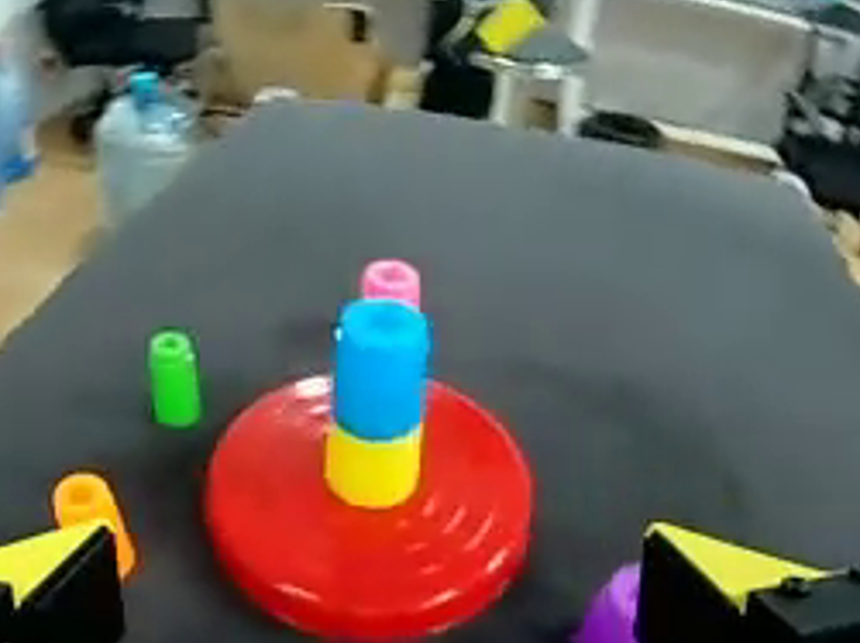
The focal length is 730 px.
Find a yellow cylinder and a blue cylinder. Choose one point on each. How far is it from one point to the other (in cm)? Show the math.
Yellow cylinder: at (373, 472), depth ≈ 33.7 cm
Blue cylinder: at (380, 359), depth ≈ 30.7 cm
Offset in the image plane ≈ 5.9 cm
Depth offset = 33.7 - 30.7 = 3.0 cm
Total distance = √(offset in the image plane² + depth offset²) = √(5.9² + 3.0²) = 6.6 cm
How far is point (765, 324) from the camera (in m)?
0.563
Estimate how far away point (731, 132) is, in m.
2.949
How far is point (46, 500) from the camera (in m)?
0.355
